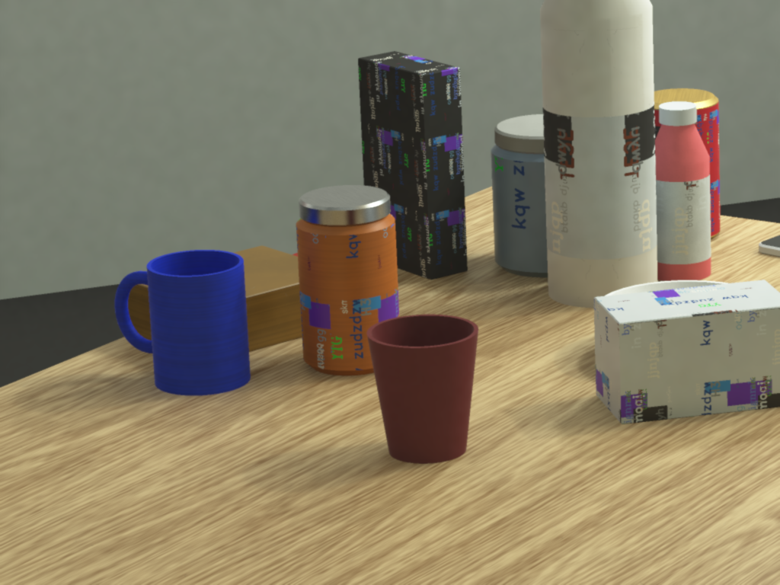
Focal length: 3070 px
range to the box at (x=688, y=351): 2.15 m
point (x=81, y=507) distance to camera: 2.04 m
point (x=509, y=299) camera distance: 2.46 m
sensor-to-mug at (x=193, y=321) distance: 2.24 m
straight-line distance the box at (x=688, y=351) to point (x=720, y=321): 0.03 m
